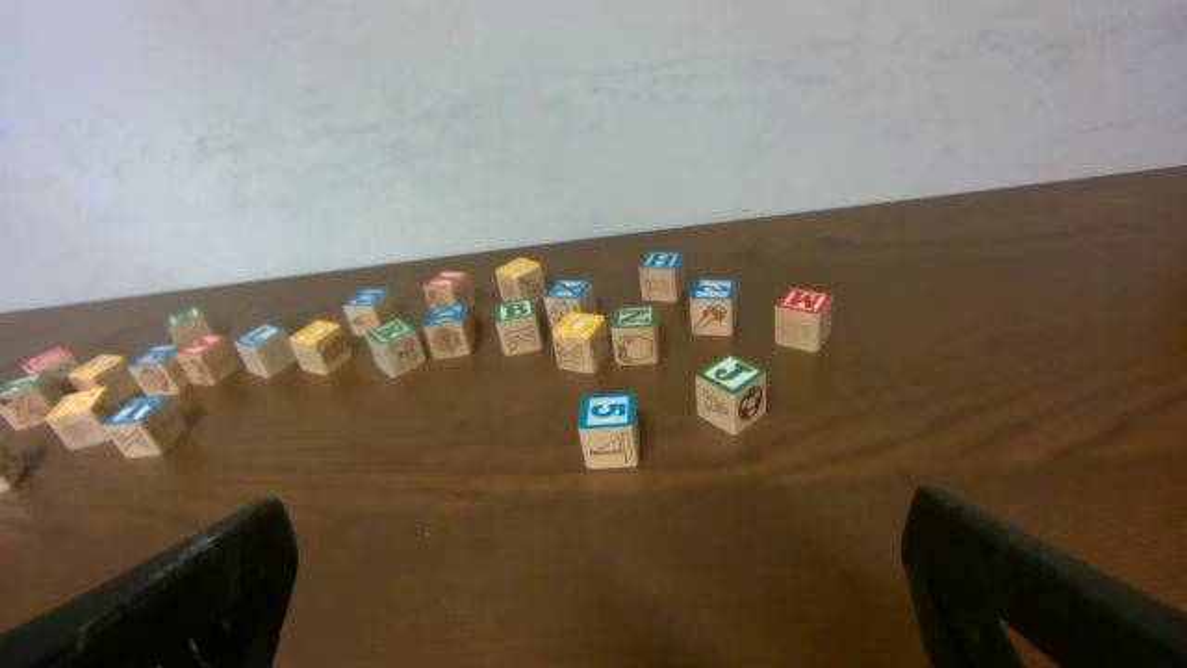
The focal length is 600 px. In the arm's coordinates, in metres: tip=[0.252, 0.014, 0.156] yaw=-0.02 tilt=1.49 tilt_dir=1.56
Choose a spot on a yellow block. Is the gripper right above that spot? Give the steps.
Yellow block: pixel (579, 325)
Spot straight below the gripper: below the picture
Error right in the picture ≈ -0.027 m
Error up in the picture ≈ 0.297 m
Picture right, in the arm's axes = (cos(yaw), sin(yaw)) = (cos(-0.02), sin(-0.02)) = (1.000, -0.020)
Picture up, in the arm's axes = (-sin(yaw), cos(yaw)) = (0.020, 1.000)
Move = error right × picture right + error up × picture up = -0.027 × (1.000, -0.020) + 0.297 × (0.020, 1.000) = (-0.021, 0.298) m
Goal = tip + move = (0.252, 0.014) + (-0.021, 0.298) = (0.231, 0.312) m
Length of the move = √((-0.021)² + 0.298²) = 0.299 m
Lined up (within 0.02 m)? 0.299 ≥ 0.02, so no
